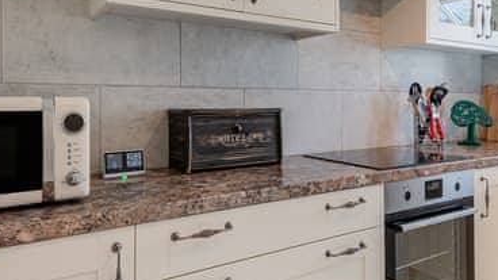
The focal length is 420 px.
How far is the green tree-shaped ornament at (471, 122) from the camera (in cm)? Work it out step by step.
Opposite edges: (470, 100), (470, 146)
Physical span ≈ 25.4 cm
Span in the image = 146 - 100 = 46 px
Distance from the camera = focal length × physical span / span in the image = 420 × 25.4 / 46 = 231.9 cm
